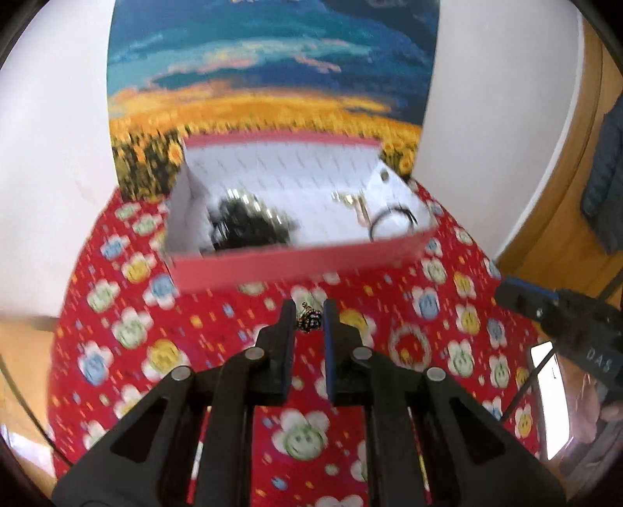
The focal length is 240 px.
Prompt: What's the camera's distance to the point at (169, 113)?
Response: I'd estimate 23.4 cm.

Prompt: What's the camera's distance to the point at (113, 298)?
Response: I'd estimate 17.2 cm.

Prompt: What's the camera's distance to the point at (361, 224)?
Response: I'd estimate 29.8 cm.

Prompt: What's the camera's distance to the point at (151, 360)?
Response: I'd estimate 14.4 cm.

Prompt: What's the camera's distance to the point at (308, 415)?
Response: I'd estimate 13.9 cm.

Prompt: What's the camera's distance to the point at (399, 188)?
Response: I'd estimate 30.9 cm.

